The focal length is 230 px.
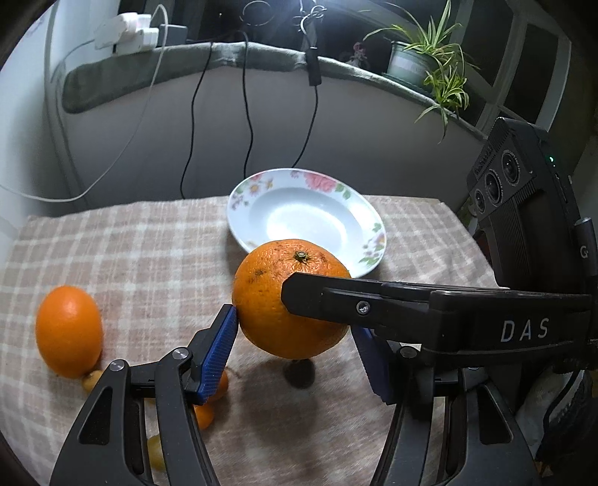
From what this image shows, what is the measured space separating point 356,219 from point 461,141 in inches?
19.72

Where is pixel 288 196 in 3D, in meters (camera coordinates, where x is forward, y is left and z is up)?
(0.286, 0.008, 0.066)

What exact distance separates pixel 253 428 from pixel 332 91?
0.459 meters

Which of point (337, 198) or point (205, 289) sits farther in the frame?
point (337, 198)

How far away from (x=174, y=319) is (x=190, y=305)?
1.9cm

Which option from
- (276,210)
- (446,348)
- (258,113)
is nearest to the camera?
(446,348)

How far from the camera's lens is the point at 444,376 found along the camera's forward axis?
6.1 centimetres

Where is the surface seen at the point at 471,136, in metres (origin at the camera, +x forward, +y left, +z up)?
(0.451, -0.505, 0.320)

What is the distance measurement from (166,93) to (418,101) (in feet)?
1.562

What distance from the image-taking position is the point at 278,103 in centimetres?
32.7

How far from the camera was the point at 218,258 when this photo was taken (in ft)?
0.722

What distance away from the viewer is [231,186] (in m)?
0.426

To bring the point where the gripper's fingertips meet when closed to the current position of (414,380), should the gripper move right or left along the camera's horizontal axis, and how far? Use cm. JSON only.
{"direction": "right", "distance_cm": 4.0}

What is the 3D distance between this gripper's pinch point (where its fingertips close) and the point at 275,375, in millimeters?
71

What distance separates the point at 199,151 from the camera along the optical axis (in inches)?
13.92

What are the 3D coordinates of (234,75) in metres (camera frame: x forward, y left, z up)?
(0.268, 0.092, 0.263)

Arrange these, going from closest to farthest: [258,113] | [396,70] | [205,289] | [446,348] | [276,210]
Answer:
[446,348], [205,289], [276,210], [258,113], [396,70]

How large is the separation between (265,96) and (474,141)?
601mm

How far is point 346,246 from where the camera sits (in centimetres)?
25.3

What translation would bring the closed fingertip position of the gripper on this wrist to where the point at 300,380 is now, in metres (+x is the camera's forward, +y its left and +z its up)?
(0.029, -0.005, -0.068)

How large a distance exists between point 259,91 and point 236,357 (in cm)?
36.4

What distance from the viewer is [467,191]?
2.084ft

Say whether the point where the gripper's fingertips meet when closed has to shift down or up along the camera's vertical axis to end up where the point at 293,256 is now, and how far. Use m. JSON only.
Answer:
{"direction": "up", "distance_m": 0.031}

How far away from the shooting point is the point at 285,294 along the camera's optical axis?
0.098 meters

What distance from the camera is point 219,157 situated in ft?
1.226

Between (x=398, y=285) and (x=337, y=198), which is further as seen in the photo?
(x=337, y=198)

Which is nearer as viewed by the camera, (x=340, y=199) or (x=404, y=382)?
(x=404, y=382)
